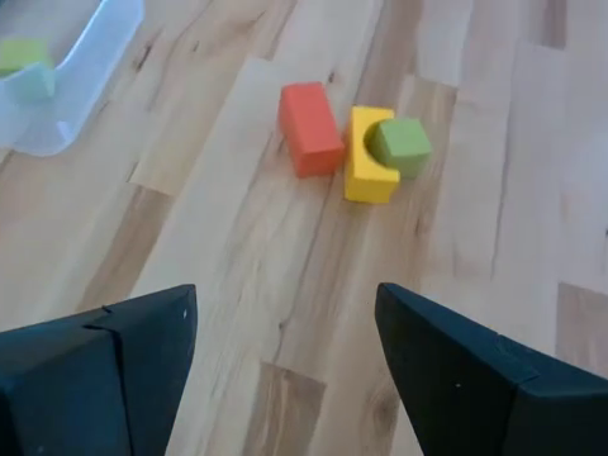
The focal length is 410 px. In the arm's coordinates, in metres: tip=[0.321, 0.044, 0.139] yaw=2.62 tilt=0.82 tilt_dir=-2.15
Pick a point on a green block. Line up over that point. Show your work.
Green block: at (400, 146)
Going straight down, the gripper lands at: (255, 379)
Offset right in the image: about 0.098 m
Offset up in the image: about 0.145 m
Image right, in the arm's axes = (cos(yaw), sin(yaw)) = (cos(2.62), sin(2.62)) = (-0.867, 0.498)
Image up, in the arm's axes = (-sin(yaw), cos(yaw)) = (-0.498, -0.867)
Move = offset right * image right + offset up * image up = 0.098 * (-0.867, 0.498) + 0.145 * (-0.498, -0.867) = (-0.157, -0.077) m
New position = tip + move = (0.321, 0.044) + (-0.157, -0.077) = (0.164, -0.033) m
Distance to move = sqrt((-0.157)^2 + (-0.077)^2) = 0.175 m
Lined up before the move (within 0.02 m)? 0.175 >= 0.02, so no
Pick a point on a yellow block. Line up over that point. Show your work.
Yellow block: at (371, 179)
Going straight down, the gripper lands at: (255, 379)
Offset right in the image: about 0.075 m
Offset up in the image: about 0.120 m
Image right, in the arm's axes = (cos(yaw), sin(yaw)) = (cos(2.62), sin(2.62)) = (-0.867, 0.498)
Image up, in the arm's axes = (-sin(yaw), cos(yaw)) = (-0.498, -0.867)
Move = offset right * image right + offset up * image up = 0.075 * (-0.867, 0.498) + 0.120 * (-0.498, -0.867) = (-0.125, -0.067) m
New position = tip + move = (0.321, 0.044) + (-0.125, -0.067) = (0.196, -0.023) m
Distance to move = sqrt((-0.125)^2 + (-0.067)^2) = 0.142 m
Lined up before the move (within 0.02 m)? 0.142 >= 0.02, so no
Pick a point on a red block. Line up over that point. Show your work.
Red block: at (310, 131)
Going straight down, the gripper lands at: (255, 379)
Offset right in the image: about 0.037 m
Offset up in the image: about 0.158 m
Image right, in the arm's axes = (cos(yaw), sin(yaw)) = (cos(2.62), sin(2.62)) = (-0.867, 0.498)
Image up, in the arm's axes = (-sin(yaw), cos(yaw)) = (-0.498, -0.867)
Move = offset right * image right + offset up * image up = 0.037 * (-0.867, 0.498) + 0.158 * (-0.498, -0.867) = (-0.111, -0.119) m
New position = tip + move = (0.321, 0.044) + (-0.111, -0.119) = (0.210, -0.075) m
Distance to move = sqrt((-0.111)^2 + (-0.119)^2) = 0.163 m
Lined up before the move (within 0.02 m)? 0.163 >= 0.02, so no
